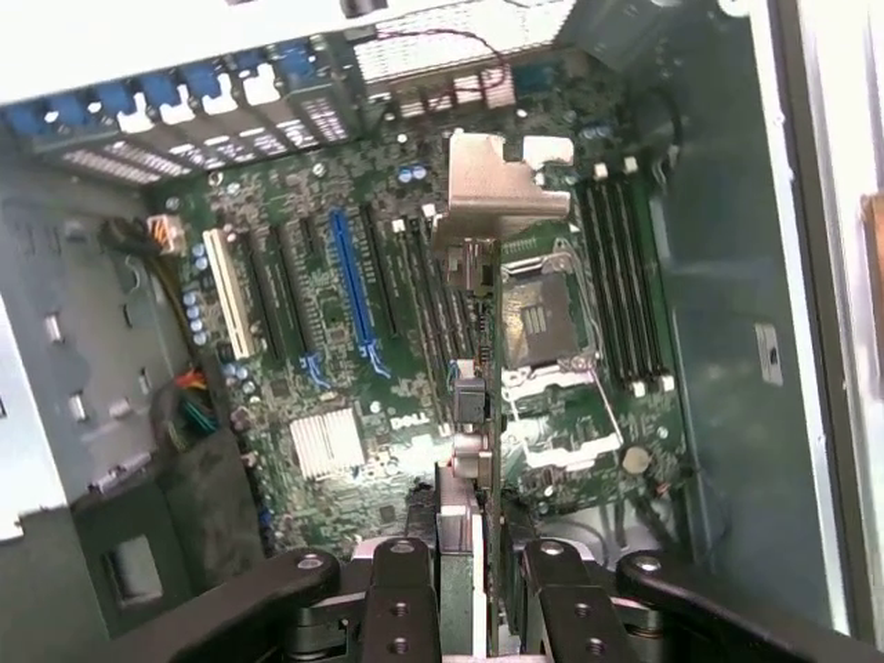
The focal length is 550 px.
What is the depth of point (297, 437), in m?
0.374
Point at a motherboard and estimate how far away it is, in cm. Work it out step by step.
Location: (333, 323)
Edges: (217, 387), (656, 257)
Size in pixels = √((656 − 217)² + (387 − 257)²) = 458 px
Actual size ≈ 31.2 cm
Depth = focal length × actual size ÷ size in pixels = 550 × 31.2 ÷ 458 = 37.5 cm
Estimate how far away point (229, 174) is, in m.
0.360
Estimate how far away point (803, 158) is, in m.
0.220
